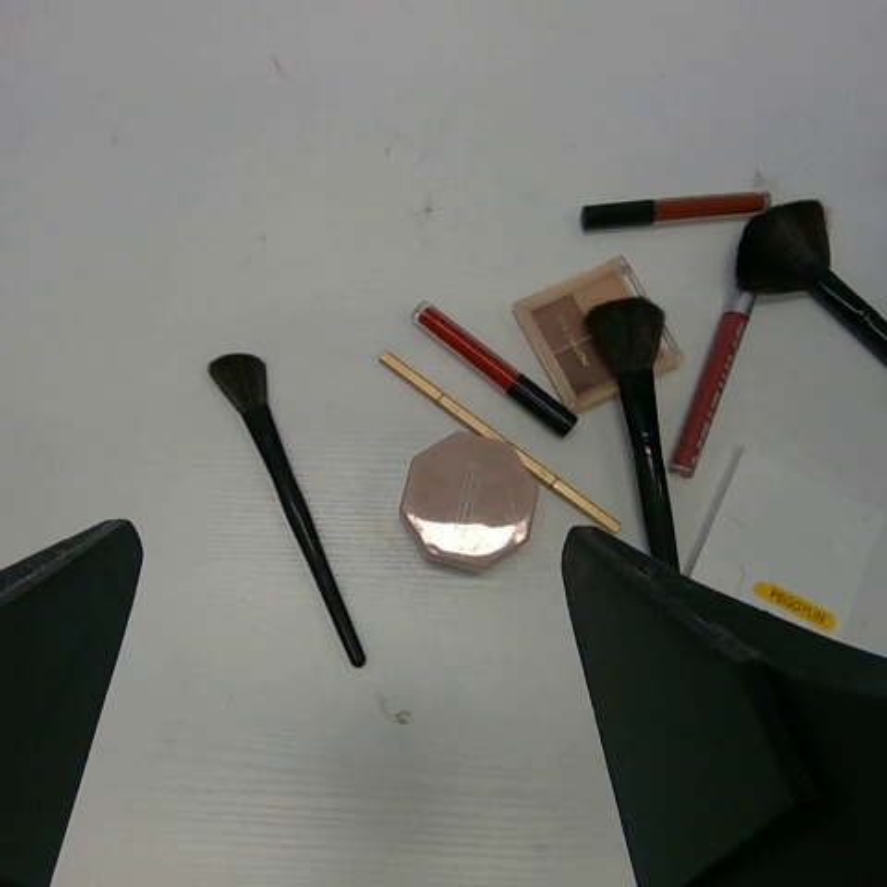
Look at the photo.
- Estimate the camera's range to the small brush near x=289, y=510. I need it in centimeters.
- 36.4 centimetres.
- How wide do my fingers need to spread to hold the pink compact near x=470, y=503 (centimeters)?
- 6.1 centimetres.
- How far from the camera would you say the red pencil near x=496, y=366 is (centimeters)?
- 37.5 centimetres.
